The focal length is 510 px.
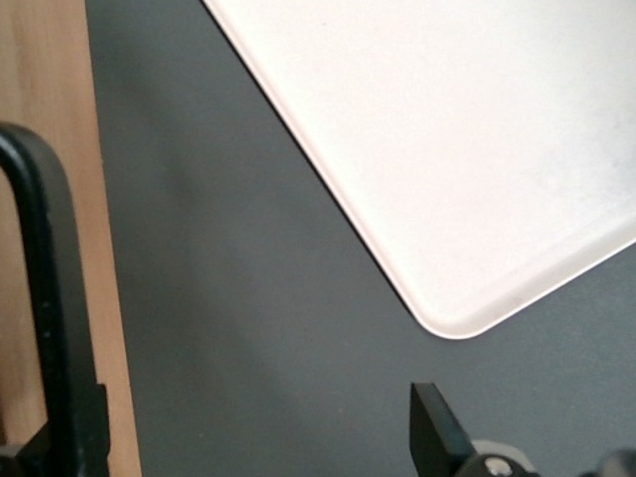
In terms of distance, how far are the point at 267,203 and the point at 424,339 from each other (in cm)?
15.8

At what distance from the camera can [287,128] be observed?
370 mm

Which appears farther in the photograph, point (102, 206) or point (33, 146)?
point (102, 206)

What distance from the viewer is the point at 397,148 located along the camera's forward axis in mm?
371

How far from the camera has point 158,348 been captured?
15.94 inches

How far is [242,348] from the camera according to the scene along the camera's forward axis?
403 mm

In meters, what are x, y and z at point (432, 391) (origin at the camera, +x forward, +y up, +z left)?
(0.130, -0.038, -0.028)

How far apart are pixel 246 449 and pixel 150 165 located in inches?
9.47

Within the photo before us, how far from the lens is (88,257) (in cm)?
19.7

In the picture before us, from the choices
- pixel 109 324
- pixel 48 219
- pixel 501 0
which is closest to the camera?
pixel 48 219

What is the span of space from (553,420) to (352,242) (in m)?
0.209

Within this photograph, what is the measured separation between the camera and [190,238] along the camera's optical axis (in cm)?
38.7

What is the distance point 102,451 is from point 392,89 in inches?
12.07

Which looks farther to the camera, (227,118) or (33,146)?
(227,118)

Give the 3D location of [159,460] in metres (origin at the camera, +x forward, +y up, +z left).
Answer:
(0.423, -0.184, 0.131)

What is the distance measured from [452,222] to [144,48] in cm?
25.9

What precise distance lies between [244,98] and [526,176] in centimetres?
21.1

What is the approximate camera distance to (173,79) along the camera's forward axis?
0.364m

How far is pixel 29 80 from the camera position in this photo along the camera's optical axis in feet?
0.543

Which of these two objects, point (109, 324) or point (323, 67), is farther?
point (323, 67)

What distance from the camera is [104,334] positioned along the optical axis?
0.663 ft

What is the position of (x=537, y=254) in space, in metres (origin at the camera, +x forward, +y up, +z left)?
(0.385, -0.011, -0.160)

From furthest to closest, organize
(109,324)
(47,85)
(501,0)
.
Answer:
(501,0) > (109,324) > (47,85)
